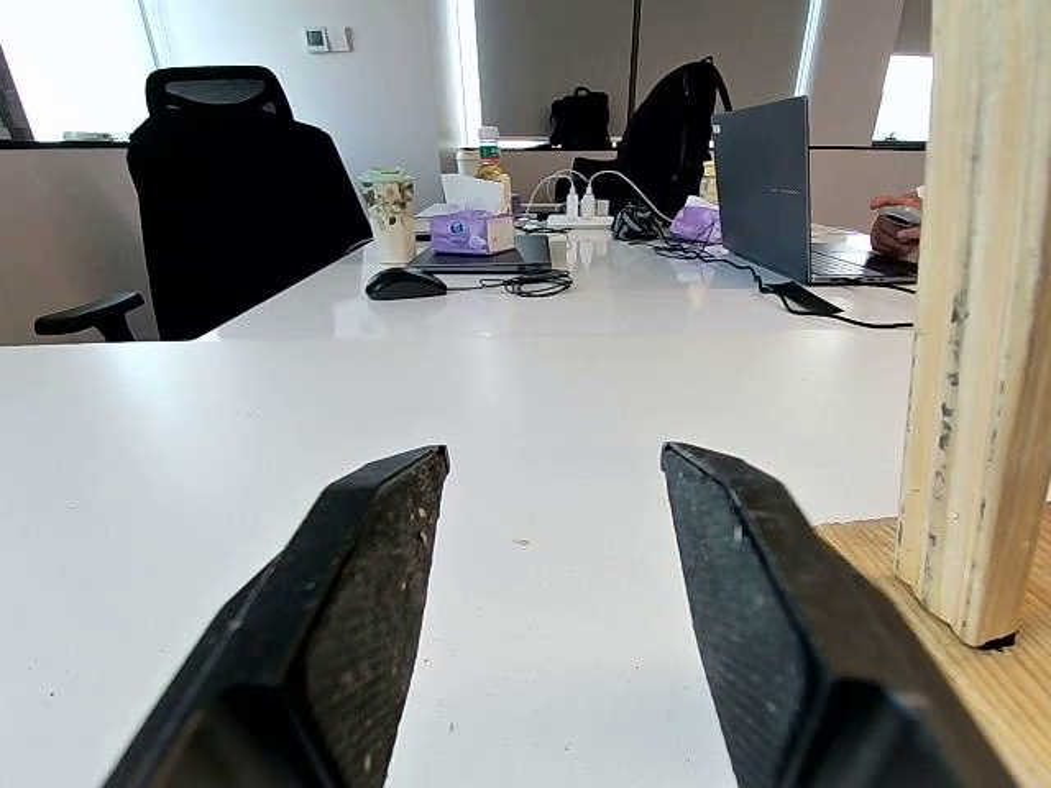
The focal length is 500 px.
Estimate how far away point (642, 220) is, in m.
1.10
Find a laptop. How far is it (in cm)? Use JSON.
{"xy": [789, 187], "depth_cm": 69.5}
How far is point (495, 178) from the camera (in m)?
0.89
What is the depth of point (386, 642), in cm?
7.1
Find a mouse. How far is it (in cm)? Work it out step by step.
Location: (403, 284)
Edges: (368, 284), (444, 284)
Span in pixels = 444 − 368 = 76 px
True span ≈ 9.6 cm
Depth = focal length × true span / span in pixels = 500 × 9.6 / 76 = 63.2 cm
